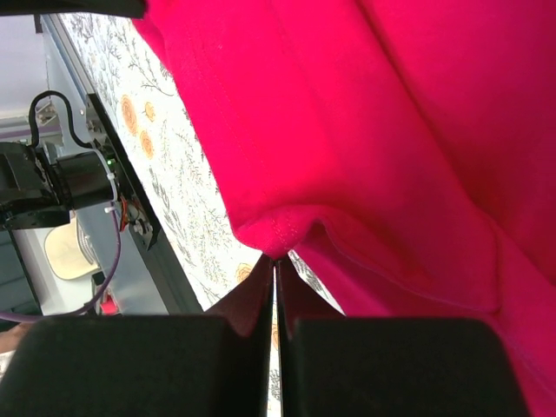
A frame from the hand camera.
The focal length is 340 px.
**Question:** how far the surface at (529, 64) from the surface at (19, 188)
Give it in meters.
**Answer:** 0.388

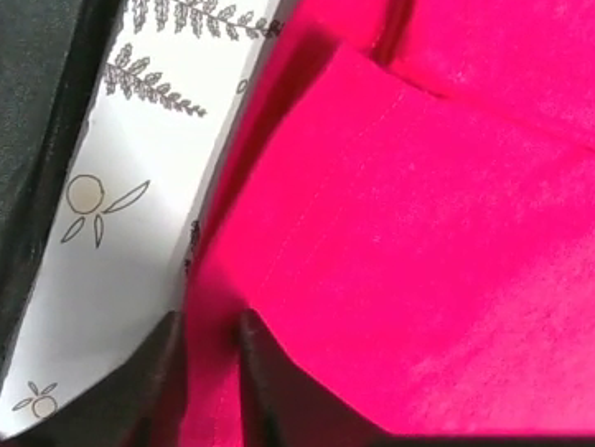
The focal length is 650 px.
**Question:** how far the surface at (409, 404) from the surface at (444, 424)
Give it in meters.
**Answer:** 0.015

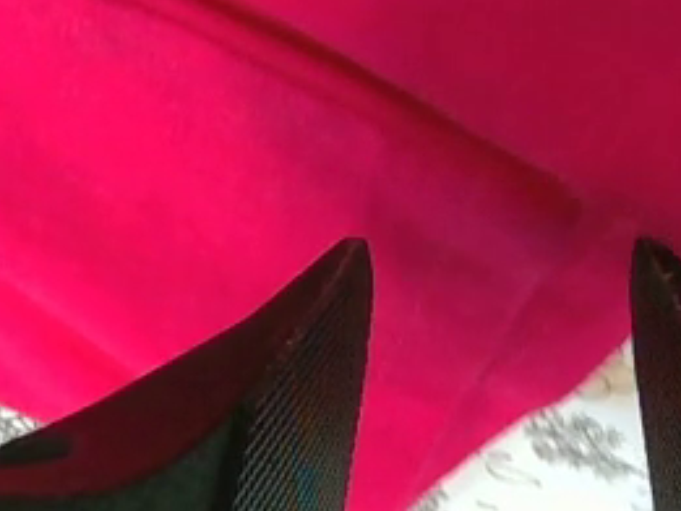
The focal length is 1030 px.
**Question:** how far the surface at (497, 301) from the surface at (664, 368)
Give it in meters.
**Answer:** 0.050

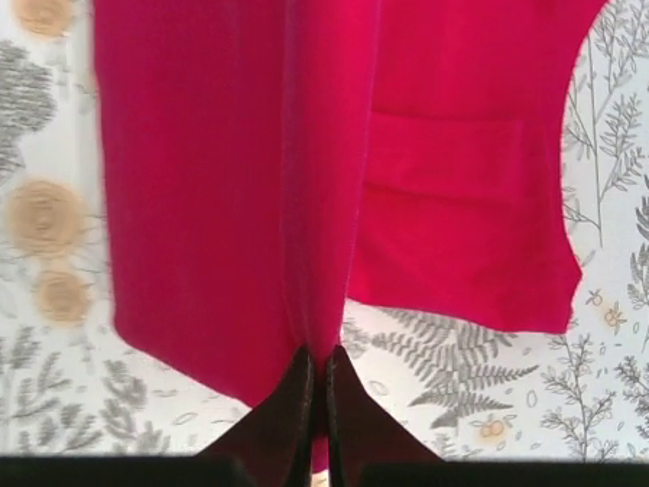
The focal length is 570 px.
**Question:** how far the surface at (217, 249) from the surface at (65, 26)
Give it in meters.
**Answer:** 0.135

